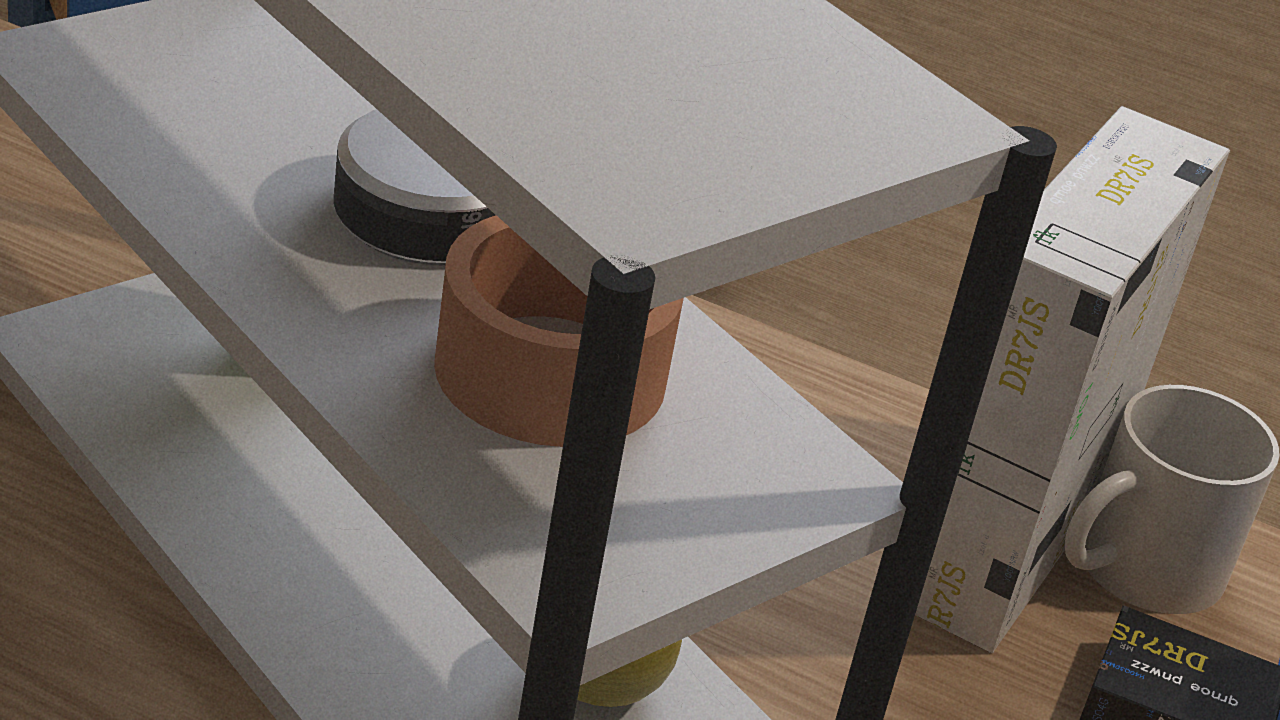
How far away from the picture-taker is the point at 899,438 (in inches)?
47.88

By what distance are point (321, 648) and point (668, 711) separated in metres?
0.158

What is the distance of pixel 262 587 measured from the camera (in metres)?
1.027

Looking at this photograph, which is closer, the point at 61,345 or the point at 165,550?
the point at 165,550

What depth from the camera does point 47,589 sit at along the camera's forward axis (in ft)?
3.381

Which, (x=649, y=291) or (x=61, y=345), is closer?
(x=649, y=291)

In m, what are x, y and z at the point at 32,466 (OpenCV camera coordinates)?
(-0.297, 0.052, 1.096)

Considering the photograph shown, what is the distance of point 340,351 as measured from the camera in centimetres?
90.3

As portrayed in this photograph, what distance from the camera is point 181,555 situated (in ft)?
3.398

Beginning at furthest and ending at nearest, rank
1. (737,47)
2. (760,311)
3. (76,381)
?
(760,311) > (76,381) > (737,47)

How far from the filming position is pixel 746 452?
0.889 meters

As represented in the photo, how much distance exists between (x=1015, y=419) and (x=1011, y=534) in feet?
0.208

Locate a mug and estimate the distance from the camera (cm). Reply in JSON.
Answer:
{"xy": [1168, 511], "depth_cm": 109.7}

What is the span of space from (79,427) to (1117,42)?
282.9 cm

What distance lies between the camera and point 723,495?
866 millimetres

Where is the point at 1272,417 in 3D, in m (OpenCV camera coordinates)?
(0.813, 0.074, 2.883)

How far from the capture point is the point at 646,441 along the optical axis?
88.6 centimetres

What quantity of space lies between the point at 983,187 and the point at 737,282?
216.7 centimetres
